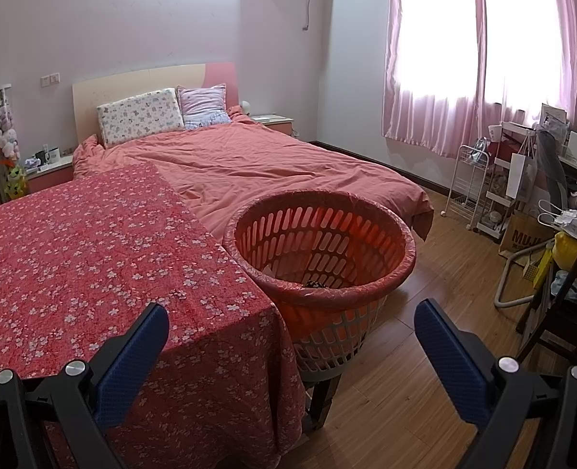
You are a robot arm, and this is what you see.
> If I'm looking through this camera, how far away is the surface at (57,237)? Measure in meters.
Its depth is about 0.361 m.
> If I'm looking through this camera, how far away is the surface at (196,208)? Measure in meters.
Its depth is about 0.988 m.
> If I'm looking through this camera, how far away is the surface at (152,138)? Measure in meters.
Its depth is about 1.940 m.
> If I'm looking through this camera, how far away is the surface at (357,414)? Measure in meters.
Its depth is about 0.822 m.
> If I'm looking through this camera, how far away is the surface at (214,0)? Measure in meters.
Its depth is about 2.018 m.
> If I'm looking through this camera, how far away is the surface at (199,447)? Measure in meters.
Its depth is about 0.324 m.
